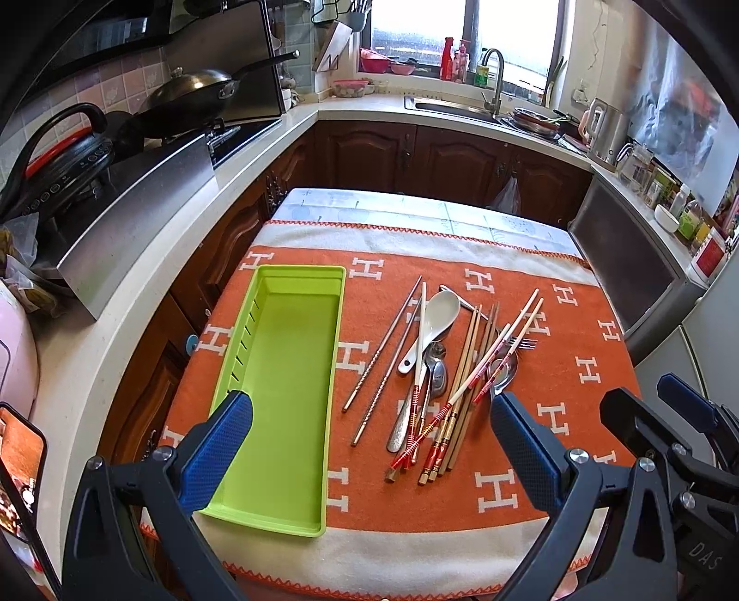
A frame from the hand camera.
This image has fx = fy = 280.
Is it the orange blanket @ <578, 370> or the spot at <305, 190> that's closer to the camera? the orange blanket @ <578, 370>
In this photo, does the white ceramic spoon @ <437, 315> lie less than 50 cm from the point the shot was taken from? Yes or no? yes
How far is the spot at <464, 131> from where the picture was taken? 79.9 cm
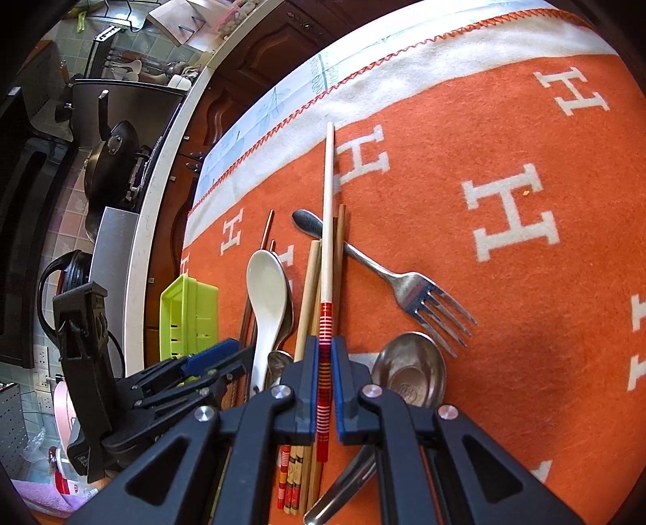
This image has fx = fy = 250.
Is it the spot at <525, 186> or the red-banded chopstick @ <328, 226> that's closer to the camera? the spot at <525, 186>
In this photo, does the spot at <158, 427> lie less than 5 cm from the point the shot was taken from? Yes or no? no
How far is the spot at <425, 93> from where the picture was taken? 12.8 cm
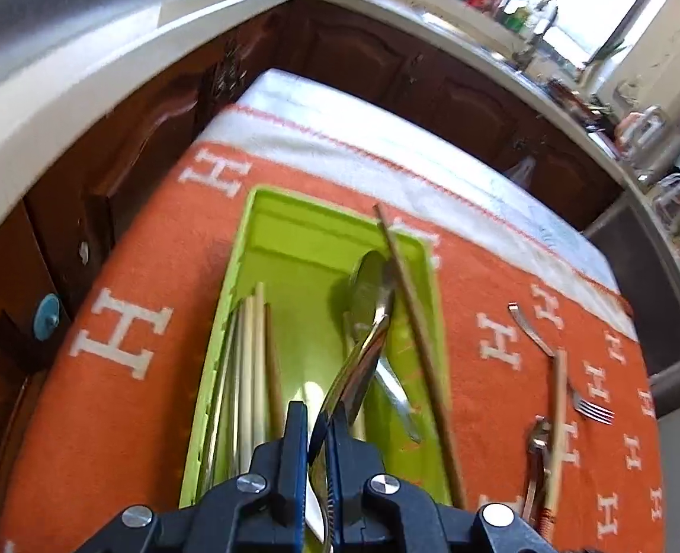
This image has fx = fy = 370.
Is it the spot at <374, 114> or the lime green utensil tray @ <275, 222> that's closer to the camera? the lime green utensil tray @ <275, 222>
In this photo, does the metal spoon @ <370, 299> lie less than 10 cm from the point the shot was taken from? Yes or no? no
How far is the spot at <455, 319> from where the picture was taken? 27.5 cm
